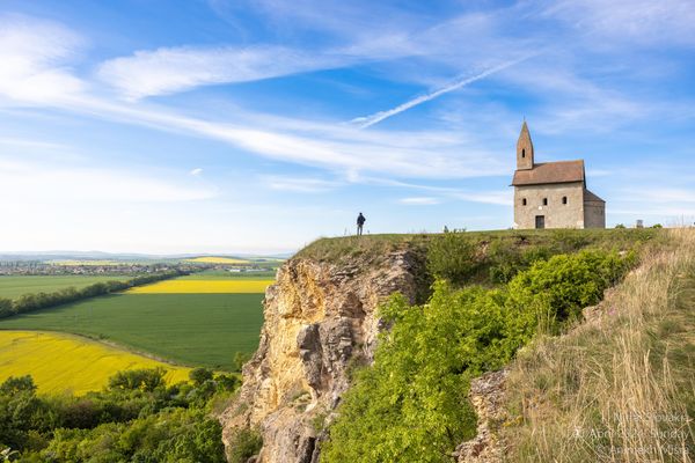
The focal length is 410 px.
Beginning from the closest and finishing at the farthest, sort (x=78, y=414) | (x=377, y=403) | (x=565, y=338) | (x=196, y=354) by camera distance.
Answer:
(x=565, y=338)
(x=377, y=403)
(x=78, y=414)
(x=196, y=354)

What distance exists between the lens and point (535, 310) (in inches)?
472

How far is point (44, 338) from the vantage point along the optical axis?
60875 millimetres

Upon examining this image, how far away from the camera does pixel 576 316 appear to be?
12633 millimetres

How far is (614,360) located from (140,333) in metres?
70.7

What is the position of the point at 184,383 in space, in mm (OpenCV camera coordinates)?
(-18599, 17407, 47312)

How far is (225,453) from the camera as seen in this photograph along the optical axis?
26031 mm

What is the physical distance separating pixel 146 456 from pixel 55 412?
15.3m

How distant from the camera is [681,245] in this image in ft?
47.6

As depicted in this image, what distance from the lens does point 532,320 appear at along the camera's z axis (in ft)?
37.0

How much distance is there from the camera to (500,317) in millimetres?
12273

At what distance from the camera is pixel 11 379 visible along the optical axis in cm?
4378

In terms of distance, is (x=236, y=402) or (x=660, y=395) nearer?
(x=660, y=395)

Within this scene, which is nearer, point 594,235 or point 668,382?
point 668,382

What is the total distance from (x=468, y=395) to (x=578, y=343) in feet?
8.37

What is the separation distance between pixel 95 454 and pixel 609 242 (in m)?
37.2

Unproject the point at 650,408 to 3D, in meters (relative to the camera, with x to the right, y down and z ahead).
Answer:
(3.39, 1.98, 4.63)

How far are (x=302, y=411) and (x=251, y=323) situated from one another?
57021mm

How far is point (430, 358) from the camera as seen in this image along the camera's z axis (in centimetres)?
954

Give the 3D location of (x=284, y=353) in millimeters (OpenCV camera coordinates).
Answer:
(-3943, 7633, 25859)

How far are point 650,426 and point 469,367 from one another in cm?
657

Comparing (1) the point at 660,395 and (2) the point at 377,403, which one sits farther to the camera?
(2) the point at 377,403

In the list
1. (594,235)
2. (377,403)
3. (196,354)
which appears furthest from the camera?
(196,354)
